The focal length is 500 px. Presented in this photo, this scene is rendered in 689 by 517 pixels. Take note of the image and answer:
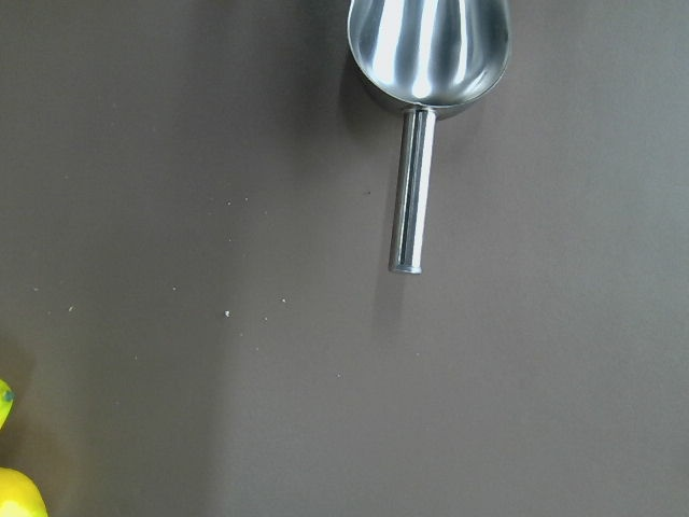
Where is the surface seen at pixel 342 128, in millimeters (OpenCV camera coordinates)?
(-2, -84, 326)

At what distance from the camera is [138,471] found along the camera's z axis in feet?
1.051

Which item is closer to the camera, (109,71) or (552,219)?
(109,71)

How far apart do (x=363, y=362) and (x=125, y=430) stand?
15.9cm

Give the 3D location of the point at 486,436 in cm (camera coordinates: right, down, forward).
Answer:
(9.5, 12.2, 33.8)

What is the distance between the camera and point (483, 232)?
33.5 cm

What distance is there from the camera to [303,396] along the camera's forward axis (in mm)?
328

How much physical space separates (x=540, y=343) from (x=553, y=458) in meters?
0.080

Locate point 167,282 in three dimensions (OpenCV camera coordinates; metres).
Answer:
(-0.115, 0.017, 0.320)

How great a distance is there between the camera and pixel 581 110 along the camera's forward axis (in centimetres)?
33.9

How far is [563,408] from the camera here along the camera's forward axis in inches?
13.44

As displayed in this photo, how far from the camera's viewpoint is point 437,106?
0.920ft

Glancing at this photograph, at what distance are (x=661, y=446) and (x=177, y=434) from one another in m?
0.332

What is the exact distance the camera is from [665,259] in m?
0.345

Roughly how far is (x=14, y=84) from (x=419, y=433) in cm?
34.3

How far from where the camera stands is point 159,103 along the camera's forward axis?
1.040ft

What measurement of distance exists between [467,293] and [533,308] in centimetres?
4.7

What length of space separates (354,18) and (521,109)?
0.129 metres

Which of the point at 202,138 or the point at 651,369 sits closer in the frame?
the point at 202,138

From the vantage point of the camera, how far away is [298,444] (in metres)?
0.328

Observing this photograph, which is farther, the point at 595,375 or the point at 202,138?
the point at 595,375
